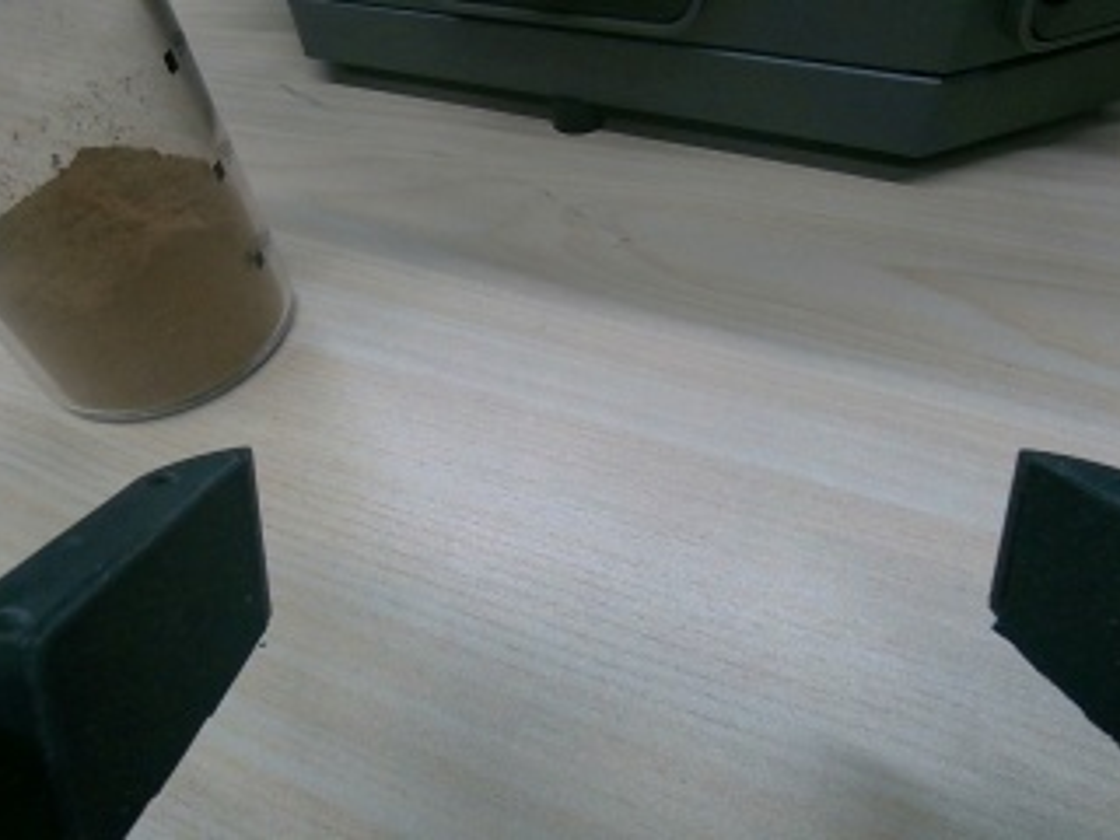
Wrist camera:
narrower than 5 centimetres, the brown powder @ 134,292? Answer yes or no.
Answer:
no
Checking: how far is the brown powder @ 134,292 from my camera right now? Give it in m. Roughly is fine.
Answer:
~0.19 metres
